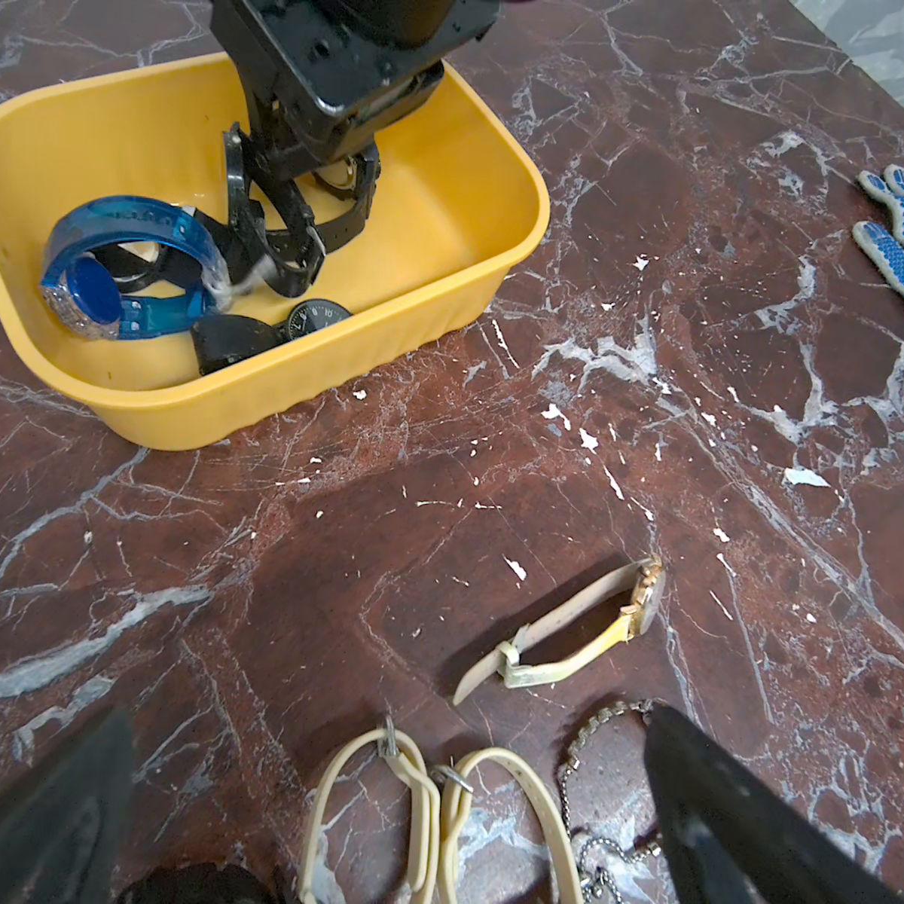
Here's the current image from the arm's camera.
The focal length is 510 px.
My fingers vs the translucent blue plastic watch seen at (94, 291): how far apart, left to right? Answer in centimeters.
Left 14.0 centimeters
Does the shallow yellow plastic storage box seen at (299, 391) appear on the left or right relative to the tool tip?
Left
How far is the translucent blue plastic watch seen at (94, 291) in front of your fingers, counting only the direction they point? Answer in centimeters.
Roughly 18.1 centimeters
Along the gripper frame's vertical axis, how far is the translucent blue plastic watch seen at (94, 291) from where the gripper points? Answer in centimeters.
Up 4.3 centimeters
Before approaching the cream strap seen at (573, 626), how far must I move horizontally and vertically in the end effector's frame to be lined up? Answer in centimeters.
Right 8.4 centimeters; down 8.7 centimeters
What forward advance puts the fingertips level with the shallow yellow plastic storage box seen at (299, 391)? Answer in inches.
Roughly 6.3 inches
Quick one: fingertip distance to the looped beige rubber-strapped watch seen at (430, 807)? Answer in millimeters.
Roughly 115 millimeters
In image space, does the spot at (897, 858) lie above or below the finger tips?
Below
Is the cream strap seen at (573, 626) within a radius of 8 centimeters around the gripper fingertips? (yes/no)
No
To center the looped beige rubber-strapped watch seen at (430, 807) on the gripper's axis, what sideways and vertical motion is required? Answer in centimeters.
Right 1.4 centimeters; down 10.4 centimeters
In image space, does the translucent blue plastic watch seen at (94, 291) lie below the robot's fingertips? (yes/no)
No
